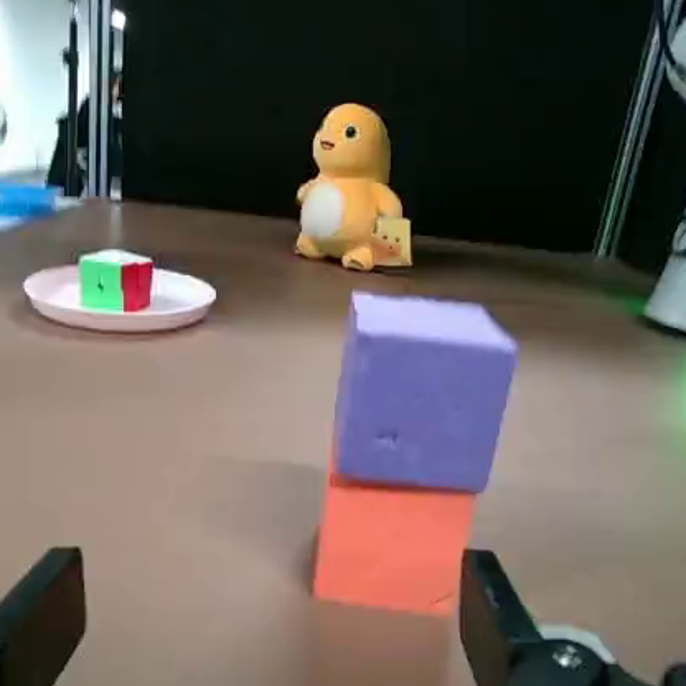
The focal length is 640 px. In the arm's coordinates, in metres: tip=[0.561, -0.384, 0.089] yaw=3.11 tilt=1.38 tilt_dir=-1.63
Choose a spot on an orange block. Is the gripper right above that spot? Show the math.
Orange block: at (394, 545)
Spot straight below the gripper: below the picture
Offset right in the picture ≈ 0.048 m
Offset up in the picture ≈ 0.094 m
Picture right, in the arm's axes = (cos(yaw), sin(yaw)) = (cos(3.11), sin(3.11)) = (-1.000, 0.032)
Picture up, in the arm's axes = (-sin(yaw), cos(yaw)) = (-0.032, -1.000)
Move = offset right × picture right + offset up × picture up = 0.048 × (-1.000, 0.032) + 0.094 × (-0.032, -1.000) = (-0.051, -0.092) m
Target = tip + move = (0.561, -0.384) + (-0.051, -0.092) = (0.510, -0.476) m
Distance to move = √((-0.051)² + (-0.092)²) = 0.105 m
Lined up (within 0.02 m)? 0.105 ≥ 0.02, so no
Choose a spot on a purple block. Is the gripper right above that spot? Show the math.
Purple block: at (422, 391)
Spot straight below the gripper: below the picture
Offset right in the picture ≈ 0.048 m
Offset up in the picture ≈ 0.091 m
Picture right, in the arm's axes = (cos(yaw), sin(yaw)) = (cos(3.11), sin(3.11)) = (-1.000, 0.032)
Picture up, in the arm's axes = (-sin(yaw), cos(yaw)) = (-0.032, -1.000)
Move = offset right × picture right + offset up × picture up = 0.048 × (-1.000, 0.032) + 0.091 × (-0.032, -1.000) = (-0.051, -0.089) m
Target = tip + move = (0.561, -0.384) + (-0.051, -0.089) = (0.510, -0.473) m
Distance to move = √((-0.051)² + (-0.089)²) = 0.103 m
Lined up (within 0.02 m)? 0.103 ≥ 0.02, so no
